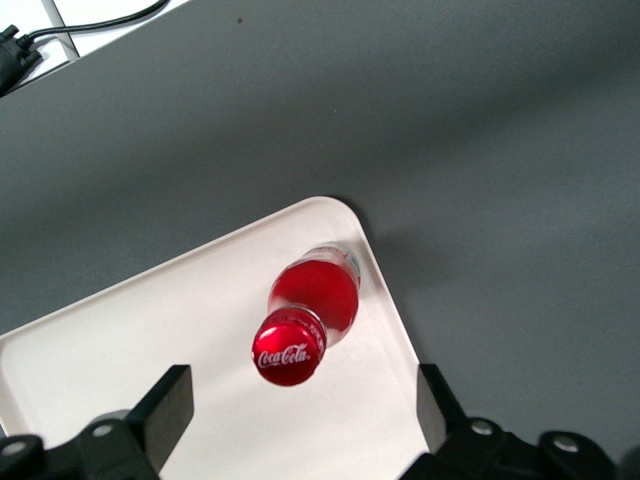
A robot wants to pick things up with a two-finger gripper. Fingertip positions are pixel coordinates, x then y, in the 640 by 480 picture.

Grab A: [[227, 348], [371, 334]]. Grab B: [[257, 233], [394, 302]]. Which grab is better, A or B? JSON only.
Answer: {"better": "A", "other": "misses"}

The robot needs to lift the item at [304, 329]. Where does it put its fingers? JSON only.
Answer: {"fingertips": [[249, 307], [344, 353]]}

